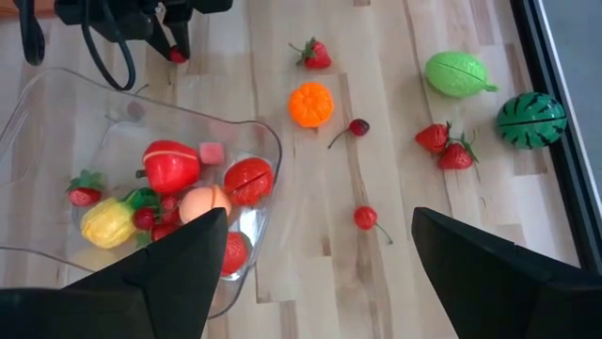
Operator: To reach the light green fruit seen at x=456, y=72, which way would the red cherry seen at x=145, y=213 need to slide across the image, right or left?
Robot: right
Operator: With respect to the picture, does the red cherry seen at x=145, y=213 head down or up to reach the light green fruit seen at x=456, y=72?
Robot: up
